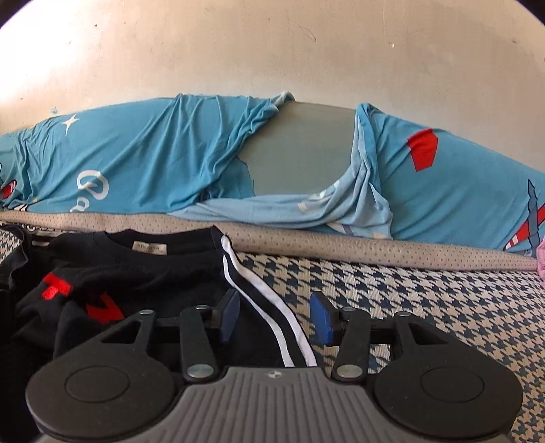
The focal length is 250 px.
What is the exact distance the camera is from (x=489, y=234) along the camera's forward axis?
0.301 meters

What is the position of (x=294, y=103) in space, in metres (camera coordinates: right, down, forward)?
(0.026, -0.168, 0.289)

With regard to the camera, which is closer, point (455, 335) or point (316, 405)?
point (316, 405)

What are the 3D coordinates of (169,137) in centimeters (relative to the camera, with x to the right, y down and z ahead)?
(-13.6, -12.8, 29.2)

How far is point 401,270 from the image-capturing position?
11.31 inches

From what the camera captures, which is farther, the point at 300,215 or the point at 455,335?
the point at 300,215

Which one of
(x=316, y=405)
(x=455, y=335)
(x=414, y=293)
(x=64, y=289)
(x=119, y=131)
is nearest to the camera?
(x=316, y=405)

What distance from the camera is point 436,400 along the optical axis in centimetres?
4.0

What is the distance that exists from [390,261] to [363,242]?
0.042 metres

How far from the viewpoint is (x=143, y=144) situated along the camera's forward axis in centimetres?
29.5

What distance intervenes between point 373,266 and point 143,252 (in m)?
0.260

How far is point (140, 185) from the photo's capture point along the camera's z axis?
0.314 meters

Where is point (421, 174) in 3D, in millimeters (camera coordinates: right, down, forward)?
(194, -81, 288)

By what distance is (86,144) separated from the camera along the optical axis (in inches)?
11.77

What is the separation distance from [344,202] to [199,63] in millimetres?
301

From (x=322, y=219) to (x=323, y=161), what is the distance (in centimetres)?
7.0

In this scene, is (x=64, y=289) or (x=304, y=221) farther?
(x=304, y=221)

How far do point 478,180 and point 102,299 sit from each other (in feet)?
1.635

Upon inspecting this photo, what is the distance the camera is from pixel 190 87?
33.5cm

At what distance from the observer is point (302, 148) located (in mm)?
292

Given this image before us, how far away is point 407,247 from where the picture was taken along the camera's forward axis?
293 millimetres

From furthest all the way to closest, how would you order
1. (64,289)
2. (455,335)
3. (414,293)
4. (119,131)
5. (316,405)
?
1. (119,131)
2. (414,293)
3. (455,335)
4. (64,289)
5. (316,405)

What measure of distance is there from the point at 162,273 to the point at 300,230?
16.2 cm
